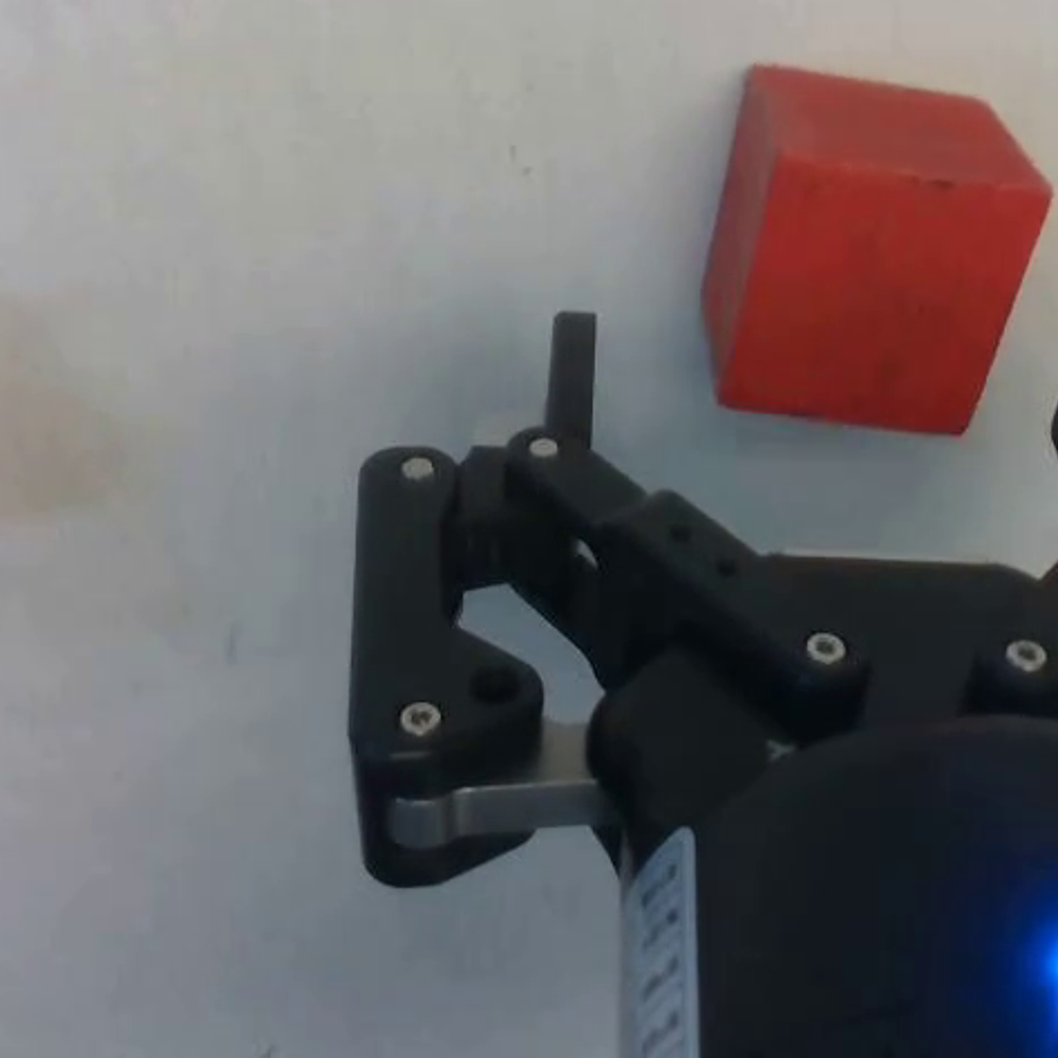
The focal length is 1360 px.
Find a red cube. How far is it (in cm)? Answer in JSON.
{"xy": [884, 206], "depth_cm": 22.9}
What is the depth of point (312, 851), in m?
0.39
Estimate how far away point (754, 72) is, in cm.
26.2
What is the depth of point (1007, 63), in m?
0.27
